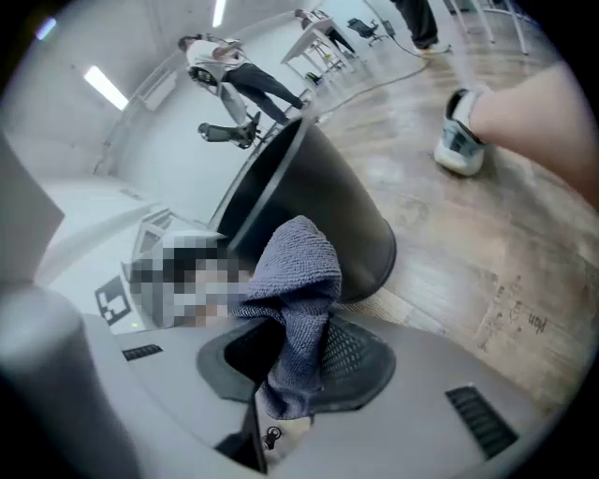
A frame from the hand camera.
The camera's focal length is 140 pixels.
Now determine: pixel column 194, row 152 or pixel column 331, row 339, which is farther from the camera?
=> pixel column 194, row 152
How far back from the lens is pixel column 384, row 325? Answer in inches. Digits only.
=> 2.4
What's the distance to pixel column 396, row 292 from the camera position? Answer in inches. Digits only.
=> 8.3
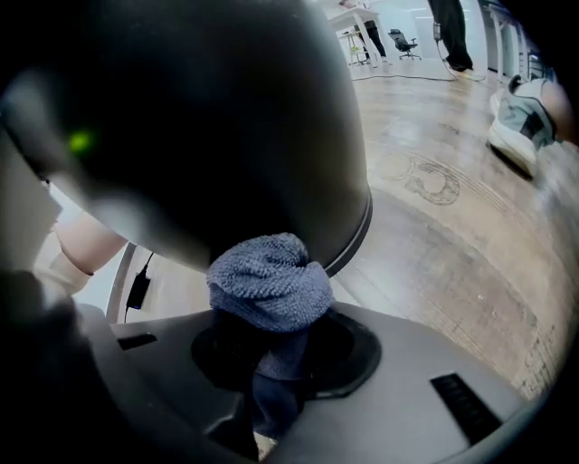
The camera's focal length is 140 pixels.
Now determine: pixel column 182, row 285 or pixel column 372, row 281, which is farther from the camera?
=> pixel column 182, row 285
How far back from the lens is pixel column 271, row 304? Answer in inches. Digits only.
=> 2.5
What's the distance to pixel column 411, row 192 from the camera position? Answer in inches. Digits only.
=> 4.4
